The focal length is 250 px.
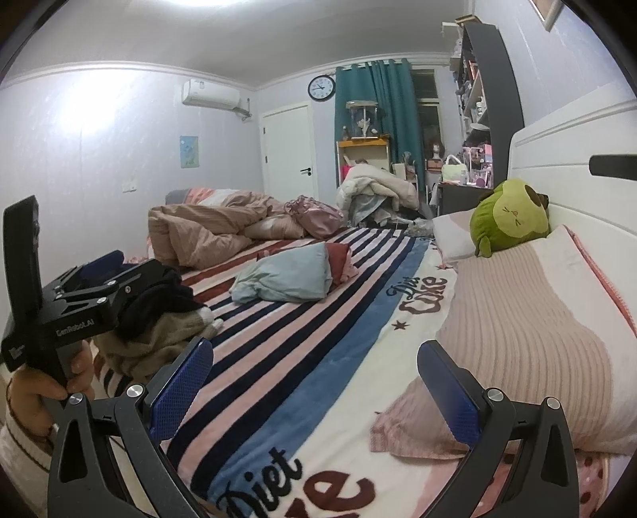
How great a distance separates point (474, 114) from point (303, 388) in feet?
8.033

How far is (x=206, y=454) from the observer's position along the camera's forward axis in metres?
0.220

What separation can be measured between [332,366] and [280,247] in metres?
0.811

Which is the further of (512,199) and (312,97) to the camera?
(312,97)

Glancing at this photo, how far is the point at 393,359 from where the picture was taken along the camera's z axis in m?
0.386

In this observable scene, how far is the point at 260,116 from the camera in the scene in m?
3.387

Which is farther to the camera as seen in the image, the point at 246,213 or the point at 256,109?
the point at 256,109

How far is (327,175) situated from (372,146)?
2.665 feet

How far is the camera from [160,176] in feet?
7.350

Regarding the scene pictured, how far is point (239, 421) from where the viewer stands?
0.279m

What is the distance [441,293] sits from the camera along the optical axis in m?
0.581

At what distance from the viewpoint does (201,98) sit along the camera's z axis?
2312mm

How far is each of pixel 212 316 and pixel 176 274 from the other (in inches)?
4.83

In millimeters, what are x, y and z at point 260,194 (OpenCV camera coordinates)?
(-341, -479, 1480)

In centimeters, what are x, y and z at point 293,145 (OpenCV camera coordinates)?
(-32.2, -186.3, 332.9)

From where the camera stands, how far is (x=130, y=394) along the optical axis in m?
0.062

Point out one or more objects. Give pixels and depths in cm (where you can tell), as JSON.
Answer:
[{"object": "pink ribbed pillow", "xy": [530, 319]}, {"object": "green plush toy", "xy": [510, 217], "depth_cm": 53.0}]

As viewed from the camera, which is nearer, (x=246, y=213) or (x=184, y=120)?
(x=246, y=213)
